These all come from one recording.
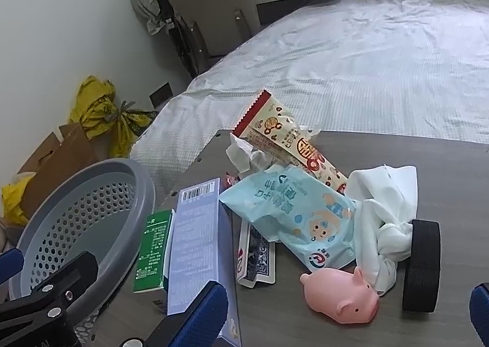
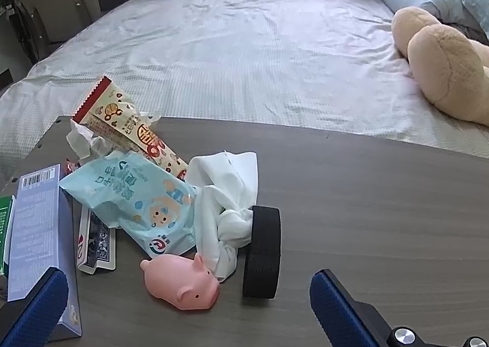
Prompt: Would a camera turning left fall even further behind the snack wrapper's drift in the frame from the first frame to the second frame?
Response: No.

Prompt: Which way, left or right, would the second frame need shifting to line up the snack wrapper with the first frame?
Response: Right.

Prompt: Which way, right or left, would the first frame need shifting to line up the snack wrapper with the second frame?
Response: Left.

